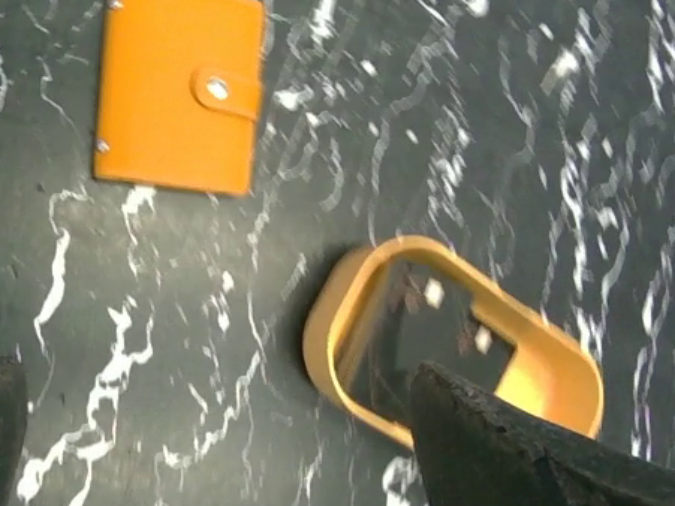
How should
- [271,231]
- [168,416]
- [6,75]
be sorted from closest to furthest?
[6,75], [168,416], [271,231]

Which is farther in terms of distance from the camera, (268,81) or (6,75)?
(268,81)

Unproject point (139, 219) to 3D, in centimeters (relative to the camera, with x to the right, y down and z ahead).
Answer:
(-10.5, -1.8, 33.4)

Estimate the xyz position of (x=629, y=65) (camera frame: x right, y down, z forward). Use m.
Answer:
(0.197, -0.128, 0.492)

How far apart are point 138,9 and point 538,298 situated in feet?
1.010

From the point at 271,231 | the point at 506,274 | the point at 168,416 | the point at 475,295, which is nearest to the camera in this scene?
the point at 168,416

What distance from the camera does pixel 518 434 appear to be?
101 mm

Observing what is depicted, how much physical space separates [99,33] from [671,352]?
44.7cm

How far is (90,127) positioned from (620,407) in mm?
404

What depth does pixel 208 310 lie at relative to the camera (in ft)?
1.149

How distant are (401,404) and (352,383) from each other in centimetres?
3.4

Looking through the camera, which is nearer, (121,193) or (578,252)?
(121,193)

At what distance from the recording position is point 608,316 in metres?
0.483

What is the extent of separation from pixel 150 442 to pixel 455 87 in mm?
282

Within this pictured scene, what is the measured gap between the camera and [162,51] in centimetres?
32.5

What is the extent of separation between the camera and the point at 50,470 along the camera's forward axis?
1.015 feet

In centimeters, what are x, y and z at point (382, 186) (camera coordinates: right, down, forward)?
(2.5, -3.9, 40.1)

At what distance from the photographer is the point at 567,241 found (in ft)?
1.531

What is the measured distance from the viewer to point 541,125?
457 millimetres

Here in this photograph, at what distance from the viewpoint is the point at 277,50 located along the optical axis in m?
0.372

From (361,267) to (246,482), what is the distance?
13.9 centimetres

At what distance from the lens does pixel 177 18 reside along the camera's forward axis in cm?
32.8

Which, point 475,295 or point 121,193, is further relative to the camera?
point 475,295
